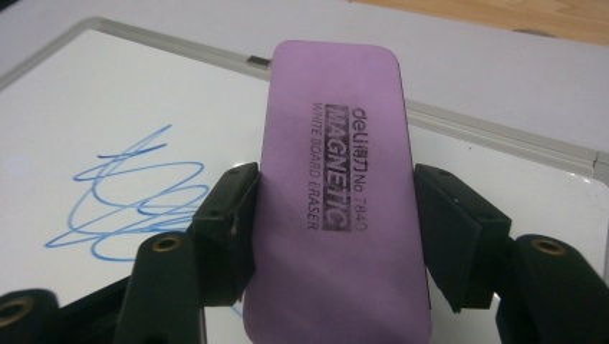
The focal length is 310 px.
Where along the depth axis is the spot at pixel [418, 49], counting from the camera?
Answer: 23.4 cm.
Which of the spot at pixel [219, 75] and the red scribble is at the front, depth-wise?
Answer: Not found.
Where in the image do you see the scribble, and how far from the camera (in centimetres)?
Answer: [129, 194], 18.7 cm
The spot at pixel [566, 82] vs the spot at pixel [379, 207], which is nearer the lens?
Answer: The spot at pixel [379, 207].
